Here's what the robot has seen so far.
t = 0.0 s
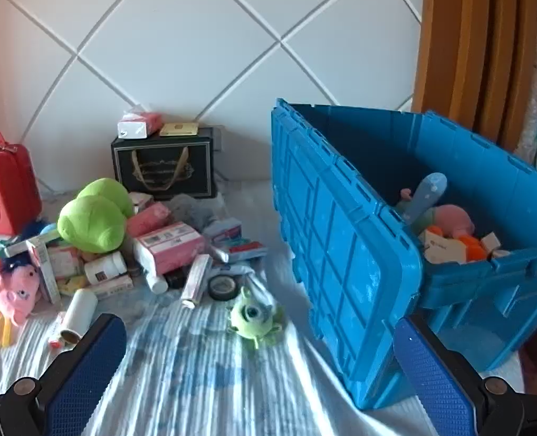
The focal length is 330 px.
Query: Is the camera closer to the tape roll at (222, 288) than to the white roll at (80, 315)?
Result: no
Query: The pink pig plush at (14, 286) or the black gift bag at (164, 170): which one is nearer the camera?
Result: the pink pig plush
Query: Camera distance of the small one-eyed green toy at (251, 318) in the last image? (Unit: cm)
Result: 46.9 cm
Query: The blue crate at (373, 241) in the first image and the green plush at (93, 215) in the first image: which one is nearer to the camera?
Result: the blue crate
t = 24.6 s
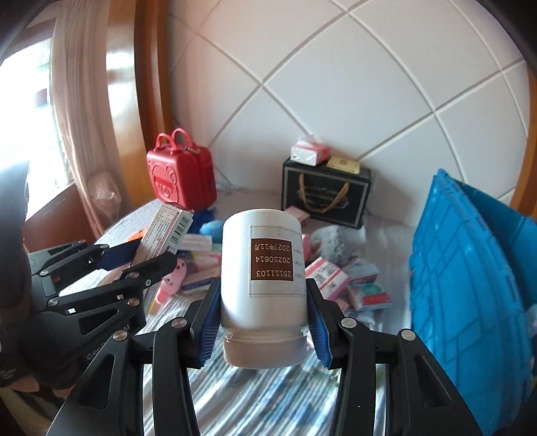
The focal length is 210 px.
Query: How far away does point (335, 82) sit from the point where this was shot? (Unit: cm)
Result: 49.6 cm
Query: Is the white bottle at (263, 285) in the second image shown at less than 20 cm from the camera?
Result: yes
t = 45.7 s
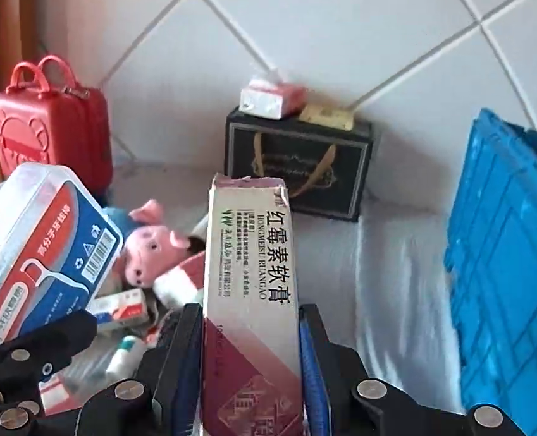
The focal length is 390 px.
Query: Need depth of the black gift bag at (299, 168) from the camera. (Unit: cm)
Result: 71.4 cm
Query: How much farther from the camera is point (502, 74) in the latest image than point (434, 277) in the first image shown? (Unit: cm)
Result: 44.7 cm
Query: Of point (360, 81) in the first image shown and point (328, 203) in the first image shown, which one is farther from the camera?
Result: point (360, 81) in the first image shown
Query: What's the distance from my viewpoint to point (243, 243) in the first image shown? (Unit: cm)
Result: 67.2 cm
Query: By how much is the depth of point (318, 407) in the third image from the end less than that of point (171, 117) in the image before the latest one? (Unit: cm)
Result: 36.1 cm
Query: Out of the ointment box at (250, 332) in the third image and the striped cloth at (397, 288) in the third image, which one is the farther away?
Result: the striped cloth
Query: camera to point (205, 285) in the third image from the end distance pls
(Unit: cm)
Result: 57.0 cm
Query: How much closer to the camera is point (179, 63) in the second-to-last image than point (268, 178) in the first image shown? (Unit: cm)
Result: 39.0 cm
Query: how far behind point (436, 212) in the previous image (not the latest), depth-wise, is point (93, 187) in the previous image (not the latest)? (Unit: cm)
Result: 78.8 cm
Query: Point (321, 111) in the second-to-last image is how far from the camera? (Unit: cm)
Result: 57.3 cm
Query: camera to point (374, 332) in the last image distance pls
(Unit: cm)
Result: 49.2 cm
